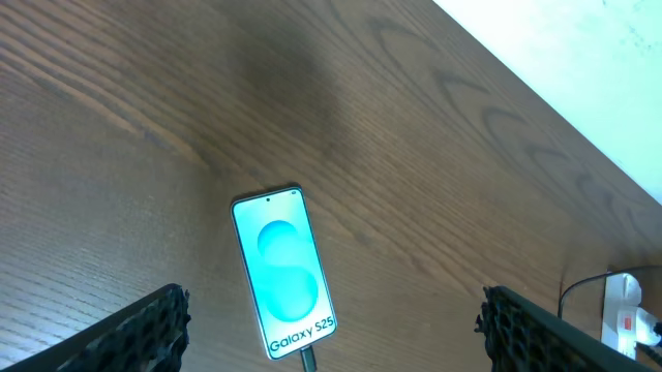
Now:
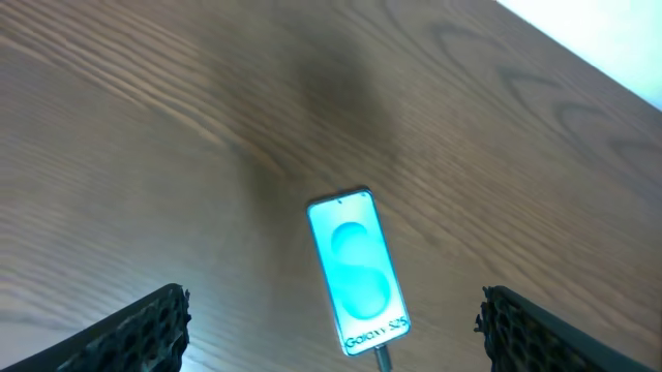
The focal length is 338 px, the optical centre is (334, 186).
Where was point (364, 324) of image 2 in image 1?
[290, 327]
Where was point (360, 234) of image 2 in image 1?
[289, 233]
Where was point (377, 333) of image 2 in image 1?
[302, 334]
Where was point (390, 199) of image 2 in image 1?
[322, 197]
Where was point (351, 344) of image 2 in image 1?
[275, 348]
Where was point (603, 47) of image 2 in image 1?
[525, 58]
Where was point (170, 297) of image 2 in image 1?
on the gripper
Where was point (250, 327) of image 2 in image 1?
hidden
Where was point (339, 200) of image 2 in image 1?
[268, 198]
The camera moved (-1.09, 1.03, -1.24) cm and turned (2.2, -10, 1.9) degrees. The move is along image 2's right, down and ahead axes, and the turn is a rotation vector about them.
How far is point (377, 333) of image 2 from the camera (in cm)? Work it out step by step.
Match in image 1: (302, 334)
Lens distortion: small
With the camera's turn undone = (302, 334) rotated by (-2.2, 10, -1.9) degrees = (366, 350)
Parallax in y = 350 - 333 = 17 px
Pixels from centre = 350 - 186 = 164 px
Depth = (focal length * move down - pixels from centre * move ahead) / parallax = (338 * 1.03 - 164 * (-1.24)) / 17 = (348.14 - (-203.36)) / 17 = 551.5 / 17 = 32.4 cm
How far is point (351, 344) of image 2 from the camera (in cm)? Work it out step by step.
Match in image 1: (275, 348)
Lens distortion: small
With the camera's turn undone = (275, 348) rotated by (-2.2, 10, -1.9) degrees = (340, 363)
Parallax in y = 363 - 344 = 19 px
Pixels from centre = 363 - 186 = 177 px
Depth = (focal length * move down - pixels from centre * move ahead) / parallax = (338 * 1.03 - 177 * (-1.24)) / 19 = (348.14 - (-219.48)) / 19 = 567.62 / 19 = 29.9 cm
